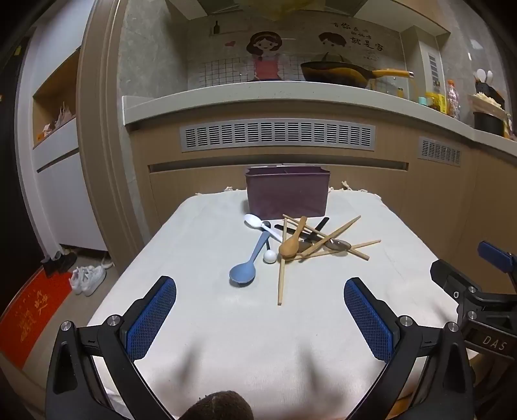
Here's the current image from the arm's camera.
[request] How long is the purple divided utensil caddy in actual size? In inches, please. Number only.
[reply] 7.2
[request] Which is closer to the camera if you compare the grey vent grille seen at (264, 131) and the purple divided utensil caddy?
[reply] purple divided utensil caddy
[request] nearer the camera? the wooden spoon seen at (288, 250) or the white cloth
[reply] white cloth
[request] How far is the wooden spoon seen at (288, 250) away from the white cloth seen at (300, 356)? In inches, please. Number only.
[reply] 6.8
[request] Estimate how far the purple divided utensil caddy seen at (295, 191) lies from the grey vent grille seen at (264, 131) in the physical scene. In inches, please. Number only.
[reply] 8.8
